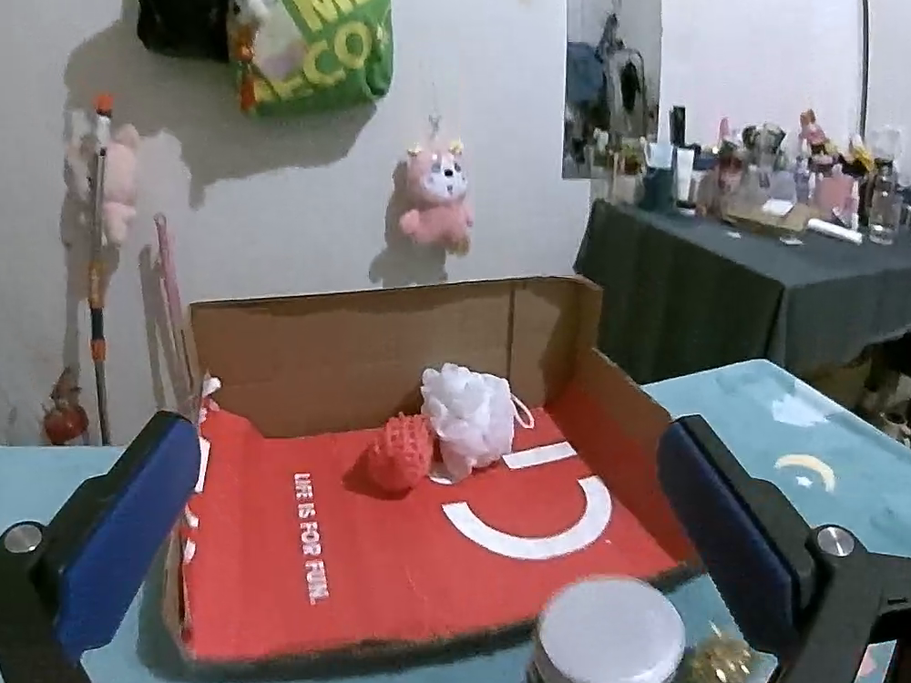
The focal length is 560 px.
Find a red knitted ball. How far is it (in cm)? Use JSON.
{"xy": [399, 457], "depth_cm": 39.5}
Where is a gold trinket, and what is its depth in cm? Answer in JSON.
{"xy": [720, 667], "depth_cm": 21.8}
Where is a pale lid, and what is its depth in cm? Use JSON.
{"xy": [590, 671], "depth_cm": 15.1}
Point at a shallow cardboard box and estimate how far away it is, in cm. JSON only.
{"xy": [558, 334], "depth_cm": 52.0}
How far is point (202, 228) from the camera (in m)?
1.20
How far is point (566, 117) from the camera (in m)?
1.33
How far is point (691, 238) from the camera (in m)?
1.06
